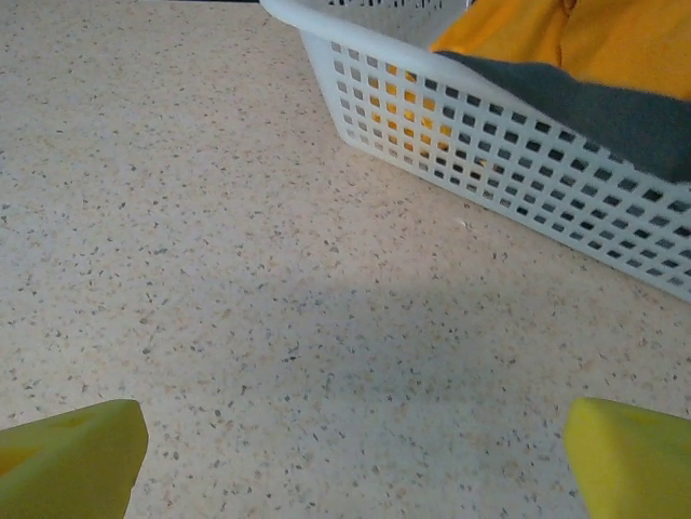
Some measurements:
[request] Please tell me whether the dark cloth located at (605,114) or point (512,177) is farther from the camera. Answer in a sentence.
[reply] Between point (512,177) and the dark cloth located at (605,114), the one that lies farther from the camera is point (512,177).
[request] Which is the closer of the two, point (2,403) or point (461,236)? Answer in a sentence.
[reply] Weighing point (2,403) against point (461,236) for camera distance, the nearer is point (2,403).
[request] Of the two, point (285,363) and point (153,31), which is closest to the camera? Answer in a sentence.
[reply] Weighing point (285,363) against point (153,31) for camera distance, the nearer is point (285,363).
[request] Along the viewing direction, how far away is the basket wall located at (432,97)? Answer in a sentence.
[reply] From where the picture was taken, the basket wall located at (432,97) is about 195 mm away.
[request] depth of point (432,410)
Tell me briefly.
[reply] In camera coordinates, point (432,410) has a depth of 200 mm.
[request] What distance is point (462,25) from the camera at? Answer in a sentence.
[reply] Relative to the camera, point (462,25) sits at a depth of 214 mm.
